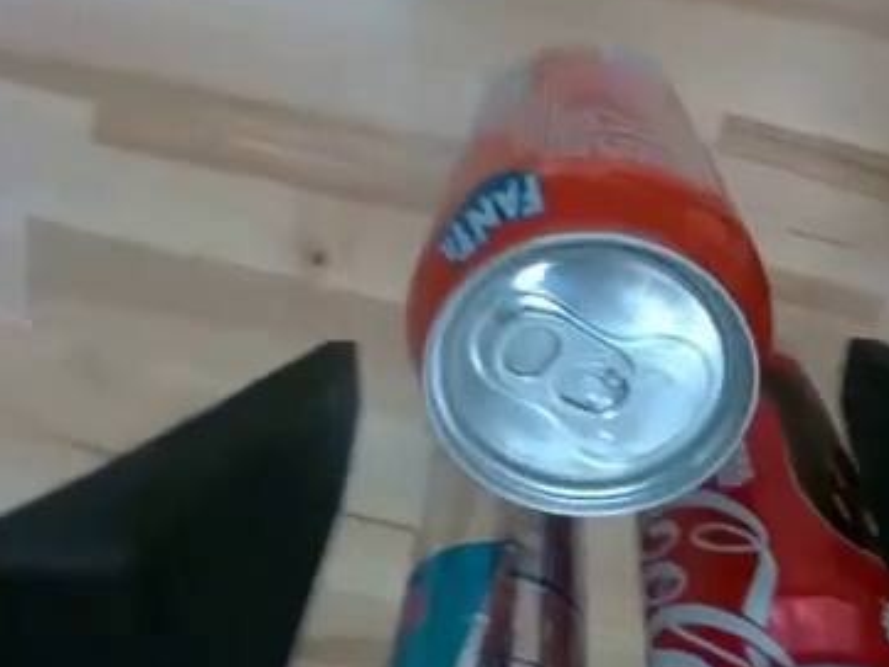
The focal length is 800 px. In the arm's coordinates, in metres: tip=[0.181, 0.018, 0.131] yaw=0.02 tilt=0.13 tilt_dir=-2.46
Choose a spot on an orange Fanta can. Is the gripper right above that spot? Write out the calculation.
Orange Fanta can: pixel (594, 340)
Where the gripper would land: (618, 320)
Offset right in the picture ≈ -0.003 m
Offset up in the picture ≈ -0.004 m
Picture right, in the arm's axes = (cos(yaw), sin(yaw)) = (cos(0.02), sin(0.02)) = (1.000, 0.020)
Picture up, in the arm's axes = (-sin(yaw), cos(yaw)) = (-0.020, 1.000)
Move = offset right · picture right + offset up · picture up = -0.003 · (1.000, 0.020) + (-0.004) · (-0.020, 1.000) = (-0.003, -0.004) m
Goal = tip + move = (0.181, 0.018) + (-0.003, -0.004) = (0.178, 0.014) m
Distance to move = √((-0.003)² + (-0.004)²) = 0.005 m
Lined up (within 0.02 m)? 0.005 < 0.02, so yes
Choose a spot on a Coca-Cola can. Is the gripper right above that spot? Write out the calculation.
Coca-Cola can: pixel (791, 572)
Where the gripper would land: (618, 320)
Offset right in the picture ≈ 0.041 m
Offset up in the picture ≈ -0.074 m
Picture right, in the arm's axes = (cos(yaw), sin(yaw)) = (cos(0.02), sin(0.02)) = (1.000, 0.020)
Picture up, in the arm's axes = (-sin(yaw), cos(yaw)) = (-0.020, 1.000)
Move = offset right · picture right + offset up · picture up = 0.041 · (1.000, 0.020) + (-0.074) · (-0.020, 1.000) = (0.042, -0.073) m
Goal = tip + move = (0.181, 0.018) + (0.042, -0.073) = (0.223, -0.055) m
Distance to move = √(0.042² + (-0.073)²) = 0.084 m
Lined up (within 0.02 m)? 0.084 ≥ 0.02, so no
